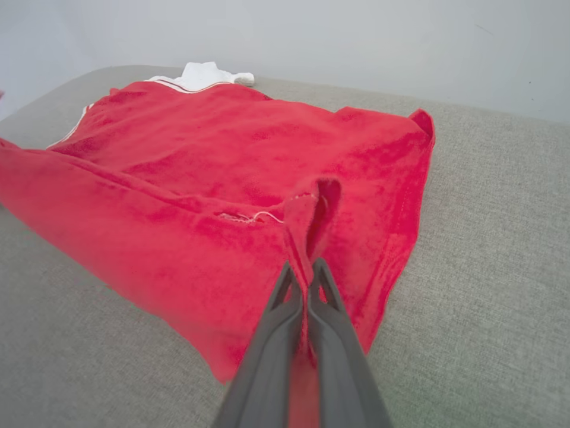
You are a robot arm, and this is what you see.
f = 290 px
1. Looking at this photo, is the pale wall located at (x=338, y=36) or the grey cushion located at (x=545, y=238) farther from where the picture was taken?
pale wall
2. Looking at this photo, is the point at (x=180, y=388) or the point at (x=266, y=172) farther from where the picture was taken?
point at (x=266, y=172)
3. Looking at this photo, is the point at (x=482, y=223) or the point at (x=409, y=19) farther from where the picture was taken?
point at (x=409, y=19)
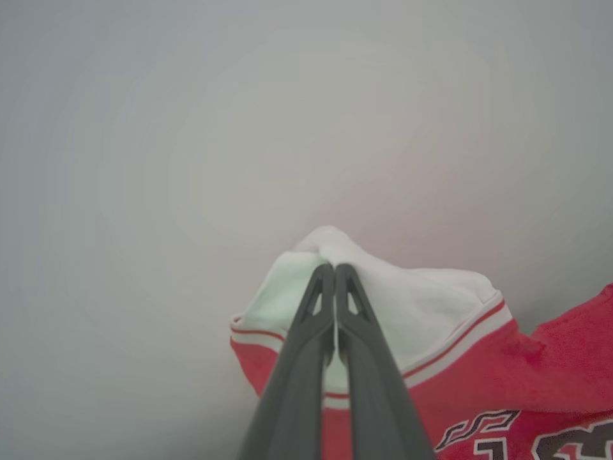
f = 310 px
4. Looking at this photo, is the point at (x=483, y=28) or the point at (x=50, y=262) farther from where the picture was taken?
point at (x=50, y=262)
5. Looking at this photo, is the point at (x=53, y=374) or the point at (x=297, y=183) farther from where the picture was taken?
point at (x=53, y=374)
